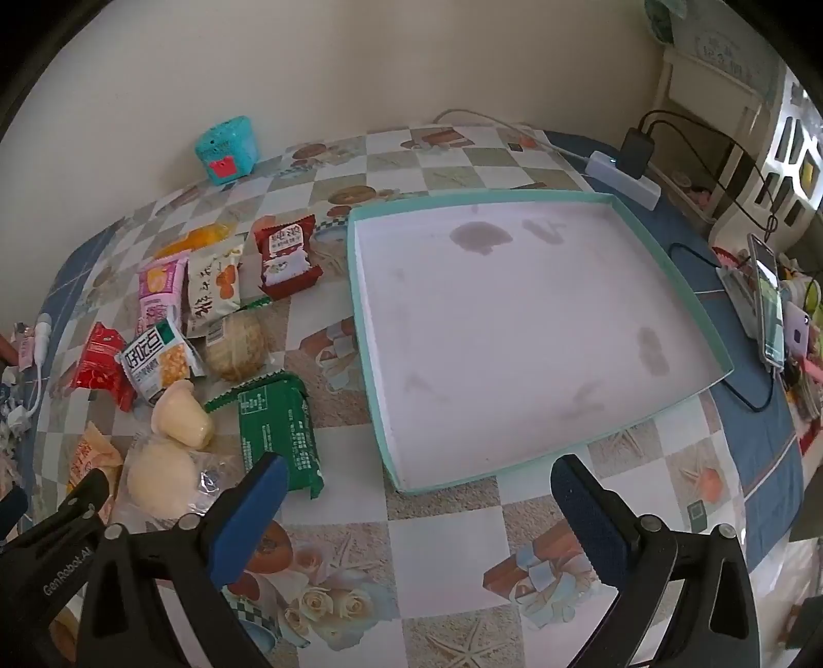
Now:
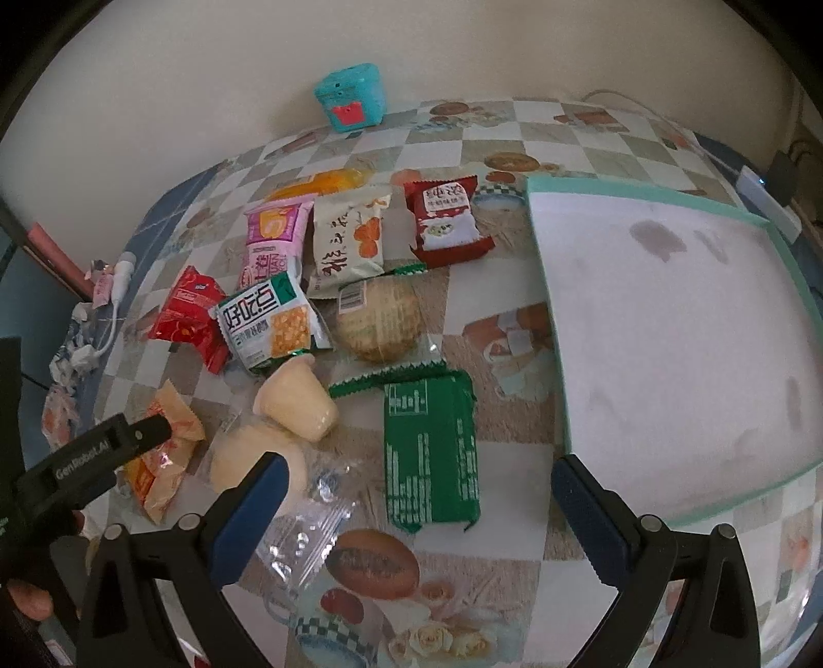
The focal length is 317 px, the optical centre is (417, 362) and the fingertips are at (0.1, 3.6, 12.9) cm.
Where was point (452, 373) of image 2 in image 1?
[285, 377]
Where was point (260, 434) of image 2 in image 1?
[158, 447]
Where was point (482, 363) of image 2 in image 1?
[315, 368]
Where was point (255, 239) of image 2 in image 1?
[145, 293]
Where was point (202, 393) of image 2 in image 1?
[119, 430]
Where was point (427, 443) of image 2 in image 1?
[269, 431]
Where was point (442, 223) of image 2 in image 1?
[280, 261]
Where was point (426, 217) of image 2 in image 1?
[269, 258]
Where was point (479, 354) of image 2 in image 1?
[312, 361]
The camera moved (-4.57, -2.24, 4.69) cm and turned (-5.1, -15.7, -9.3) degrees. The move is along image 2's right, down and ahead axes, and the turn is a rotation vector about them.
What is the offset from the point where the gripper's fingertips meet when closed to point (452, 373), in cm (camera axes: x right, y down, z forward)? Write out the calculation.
In image 1: (285, 377)
Lens distortion: too large to triangulate
Estimated depth ≈ 15.6 cm
Right of the camera = (x - centre x) · depth / focal length = (452 - 417) · 15.6 / 317 = 1.7 cm
Down from the camera = (y - centre y) · depth / focal length = (373 - 362) · 15.6 / 317 = 0.5 cm
From the fingertips = (right, down, depth) - fingertips = (1.7, 0.5, 15.6) - (0.1, 3.6, 12.9) = (1.6, -3.1, 2.7) cm
Between the fingers? no
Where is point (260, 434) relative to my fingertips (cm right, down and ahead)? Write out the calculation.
In image 1: (158, 447)
Lens distortion: too large to triangulate
Estimated depth ≈ 15.2 cm
Right of the camera ≈ -8.4 cm
Down from the camera ≈ 3.9 cm
From the fingertips = (right, down, depth) - fingertips = (-8.4, 3.9, 15.2) - (0.1, 3.6, 12.9) = (-8.5, 0.3, 2.3) cm
Between the fingers? no
